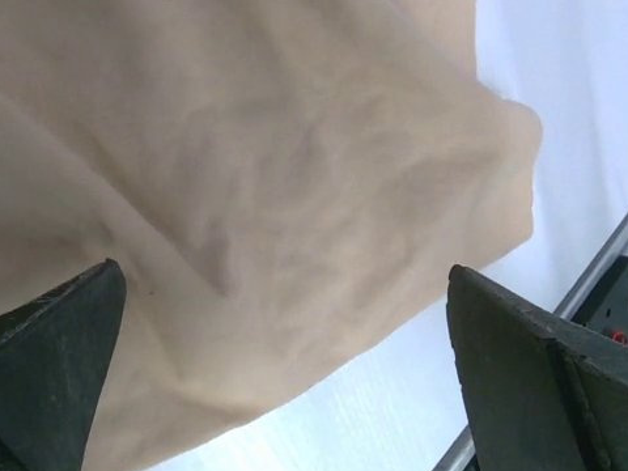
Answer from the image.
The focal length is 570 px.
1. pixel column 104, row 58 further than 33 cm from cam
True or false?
False.
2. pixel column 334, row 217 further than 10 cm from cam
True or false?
True.
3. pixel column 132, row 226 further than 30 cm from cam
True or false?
False.
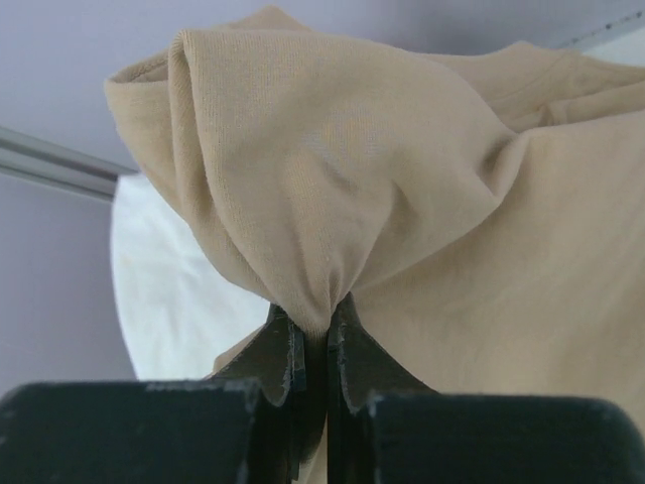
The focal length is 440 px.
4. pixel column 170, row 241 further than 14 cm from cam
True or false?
True.
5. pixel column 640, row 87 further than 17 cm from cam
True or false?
True.
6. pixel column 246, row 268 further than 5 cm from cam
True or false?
True.
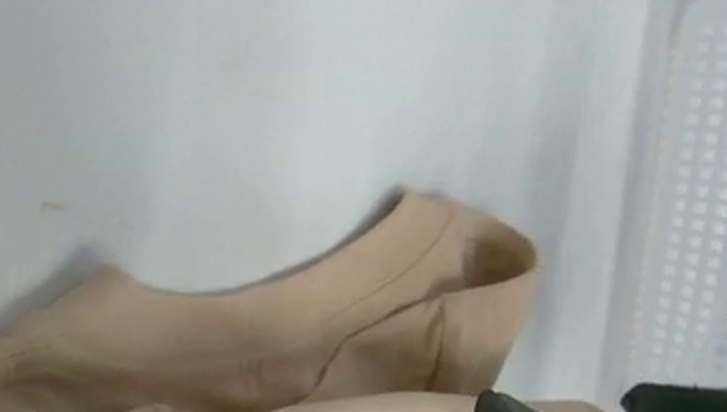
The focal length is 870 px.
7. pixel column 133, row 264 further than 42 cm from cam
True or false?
False.
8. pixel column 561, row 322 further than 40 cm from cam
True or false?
True.
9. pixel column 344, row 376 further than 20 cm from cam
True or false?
True.
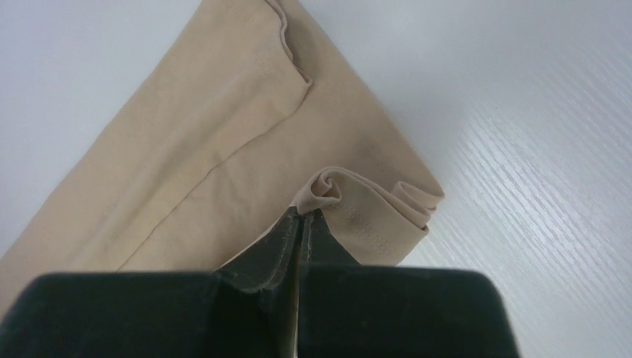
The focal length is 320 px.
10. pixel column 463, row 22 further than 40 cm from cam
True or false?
False.
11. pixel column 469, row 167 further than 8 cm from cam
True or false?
True.
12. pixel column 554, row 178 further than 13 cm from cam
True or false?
True.
